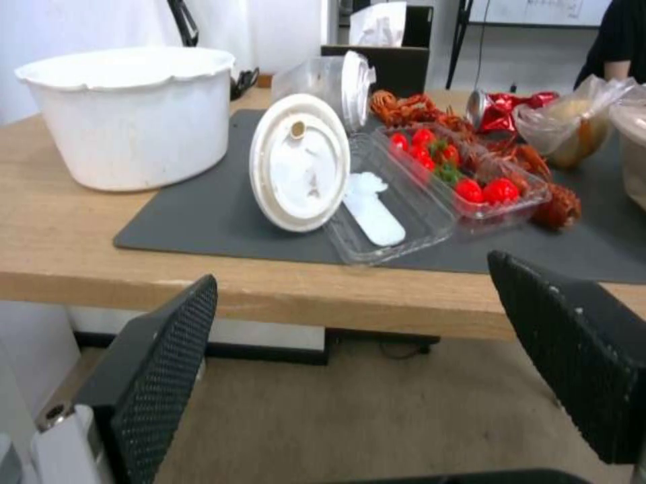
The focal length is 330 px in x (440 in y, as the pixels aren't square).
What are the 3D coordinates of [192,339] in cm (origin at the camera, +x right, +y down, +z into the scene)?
(-3.9, 2.2, 9.8)

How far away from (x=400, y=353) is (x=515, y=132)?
2.714ft

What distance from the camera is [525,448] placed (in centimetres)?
96.1

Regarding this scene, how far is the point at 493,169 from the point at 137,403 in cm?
37.7

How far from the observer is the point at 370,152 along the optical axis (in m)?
0.408

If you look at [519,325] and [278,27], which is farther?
[278,27]

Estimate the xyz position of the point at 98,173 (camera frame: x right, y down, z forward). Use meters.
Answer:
(-0.240, -0.057, 0.349)

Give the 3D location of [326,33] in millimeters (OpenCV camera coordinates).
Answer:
(10, -366, 760)

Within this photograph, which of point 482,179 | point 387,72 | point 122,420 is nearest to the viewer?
point 122,420

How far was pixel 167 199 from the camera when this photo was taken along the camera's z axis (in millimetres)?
351

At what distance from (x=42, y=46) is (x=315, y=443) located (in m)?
1.077

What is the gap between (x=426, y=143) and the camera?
40.0 centimetres

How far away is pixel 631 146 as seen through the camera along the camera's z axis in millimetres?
340

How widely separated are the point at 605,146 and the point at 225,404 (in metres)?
1.039

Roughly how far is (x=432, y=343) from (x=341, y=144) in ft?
3.368

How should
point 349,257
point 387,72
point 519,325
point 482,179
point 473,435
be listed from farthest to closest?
point 473,435 → point 387,72 → point 482,179 → point 349,257 → point 519,325

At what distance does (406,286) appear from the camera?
25.1 centimetres

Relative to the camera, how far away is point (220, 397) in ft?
3.431

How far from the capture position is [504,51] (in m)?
2.492

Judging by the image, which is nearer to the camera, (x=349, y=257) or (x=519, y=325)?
(x=519, y=325)

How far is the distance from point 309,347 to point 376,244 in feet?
2.923

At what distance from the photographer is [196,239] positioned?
0.294 metres

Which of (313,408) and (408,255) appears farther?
(313,408)
